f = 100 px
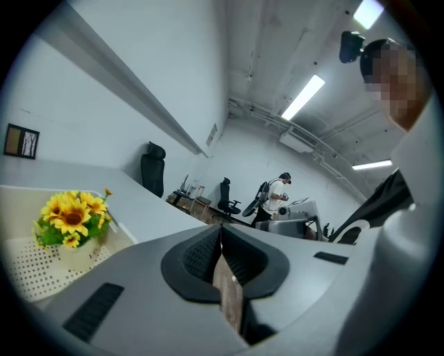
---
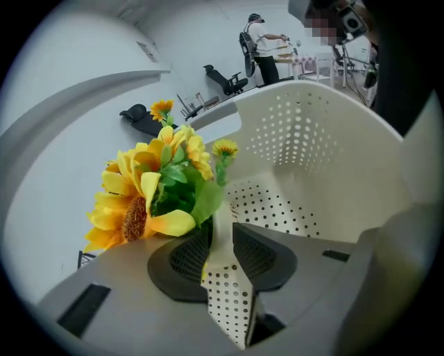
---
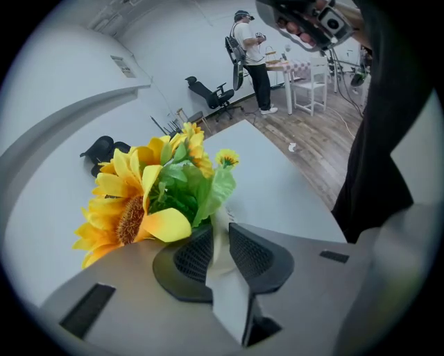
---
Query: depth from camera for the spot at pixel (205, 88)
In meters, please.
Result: 1.71 meters.
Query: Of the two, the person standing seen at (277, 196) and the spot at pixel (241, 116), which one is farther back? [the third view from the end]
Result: The spot at pixel (241, 116).
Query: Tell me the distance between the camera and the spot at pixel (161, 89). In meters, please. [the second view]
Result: 1.25 meters.
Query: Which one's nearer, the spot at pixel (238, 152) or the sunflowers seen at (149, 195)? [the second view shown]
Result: The sunflowers seen at (149, 195).
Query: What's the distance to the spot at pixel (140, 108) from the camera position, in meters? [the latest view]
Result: 1.16 meters.
